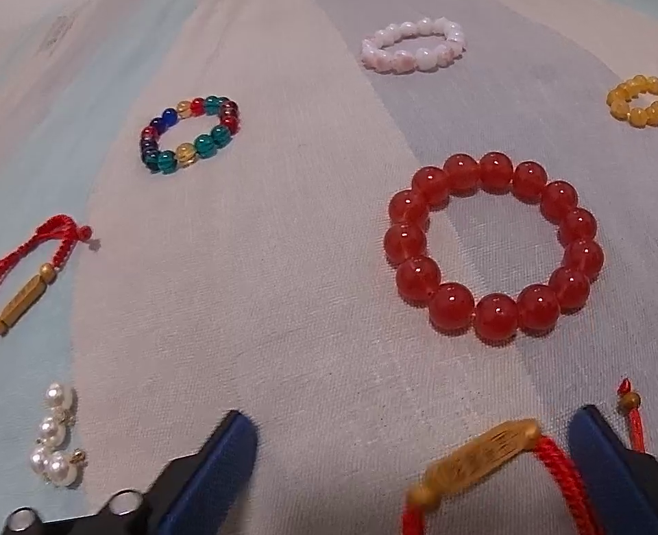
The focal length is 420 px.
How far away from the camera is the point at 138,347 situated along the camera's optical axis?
0.440 feet

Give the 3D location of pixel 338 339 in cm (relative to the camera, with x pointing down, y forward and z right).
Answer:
(2.1, 12.2, 0.3)

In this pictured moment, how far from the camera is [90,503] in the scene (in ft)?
0.34

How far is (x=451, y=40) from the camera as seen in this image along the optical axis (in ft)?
0.70

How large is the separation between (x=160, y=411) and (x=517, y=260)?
12.4 cm

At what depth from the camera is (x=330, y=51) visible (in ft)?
0.81

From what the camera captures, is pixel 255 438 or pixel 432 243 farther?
pixel 432 243

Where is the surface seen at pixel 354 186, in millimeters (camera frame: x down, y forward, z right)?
(-31, 158, 9)

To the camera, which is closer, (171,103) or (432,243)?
(432,243)

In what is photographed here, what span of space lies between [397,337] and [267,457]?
50mm

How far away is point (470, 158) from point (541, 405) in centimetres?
9.2

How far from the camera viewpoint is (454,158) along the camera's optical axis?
0.15m

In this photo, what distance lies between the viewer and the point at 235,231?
156mm

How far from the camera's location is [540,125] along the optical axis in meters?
0.17

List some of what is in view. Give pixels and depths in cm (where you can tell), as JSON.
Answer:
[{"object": "pink-white bracelet", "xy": [414, 44]}, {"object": "big red bead bracelet", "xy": [493, 247]}, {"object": "striped bedsheet", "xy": [276, 302], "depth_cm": 13.4}, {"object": "gold tube", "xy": [482, 459], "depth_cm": 9.0}]

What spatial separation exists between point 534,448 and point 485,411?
0.056 feet

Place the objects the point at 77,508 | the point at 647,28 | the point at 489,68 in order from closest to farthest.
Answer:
the point at 77,508
the point at 489,68
the point at 647,28

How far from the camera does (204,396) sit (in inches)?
4.69
